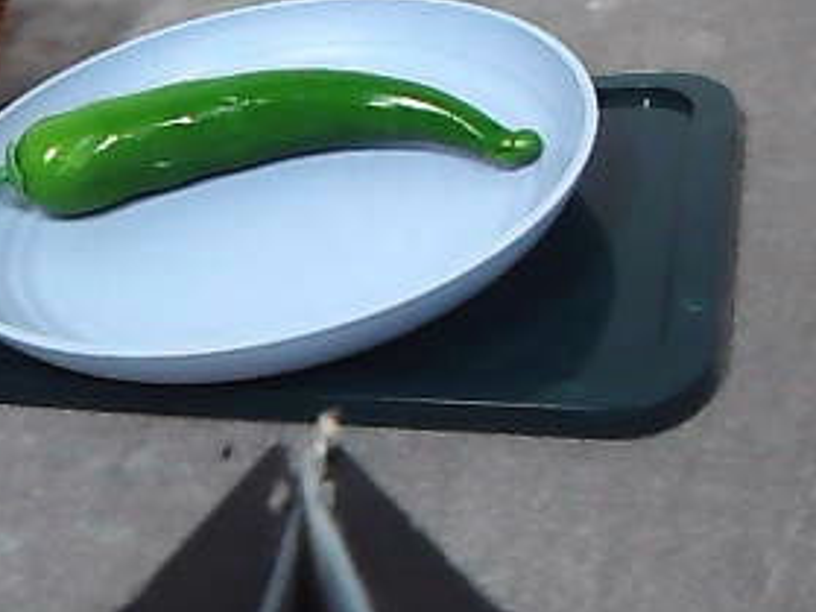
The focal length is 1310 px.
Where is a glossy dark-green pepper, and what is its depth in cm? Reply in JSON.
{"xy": [255, 133], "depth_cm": 41.3}
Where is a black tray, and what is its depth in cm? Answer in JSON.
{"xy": [647, 288], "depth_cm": 34.2}
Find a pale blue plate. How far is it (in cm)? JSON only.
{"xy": [226, 294], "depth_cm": 37.1}
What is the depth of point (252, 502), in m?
0.113
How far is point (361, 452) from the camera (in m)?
0.317
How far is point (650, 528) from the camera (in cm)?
28.0
